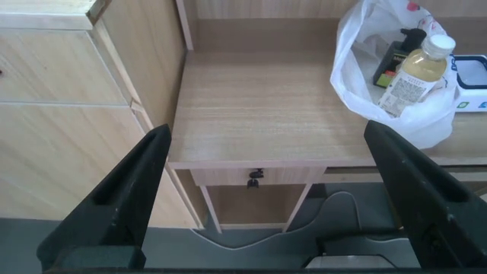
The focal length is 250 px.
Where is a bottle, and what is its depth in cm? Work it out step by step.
Pixel: (423, 68)
Edges: (403, 63), (434, 86)
Apparent size = √((434 - 403)² + (86 - 63)²) = 39 px
Real size ≈ 6.3 cm
Depth = focal length · real size / apparent size = 250 · 6.3 / 39 = 40.4 cm
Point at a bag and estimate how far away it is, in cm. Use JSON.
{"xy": [373, 22], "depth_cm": 58.9}
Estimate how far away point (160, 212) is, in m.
0.89
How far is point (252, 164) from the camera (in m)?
0.48
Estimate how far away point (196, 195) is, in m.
0.86
